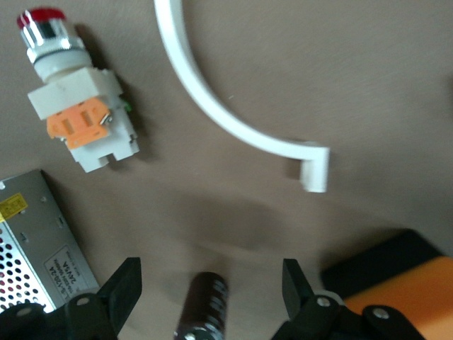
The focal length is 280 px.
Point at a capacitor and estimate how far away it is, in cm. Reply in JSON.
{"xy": [203, 315], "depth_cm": 15.9}
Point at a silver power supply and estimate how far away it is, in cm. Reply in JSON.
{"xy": [44, 269], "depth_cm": 16.3}
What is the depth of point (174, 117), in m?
0.163
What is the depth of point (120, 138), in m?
0.147
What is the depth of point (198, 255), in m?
0.190
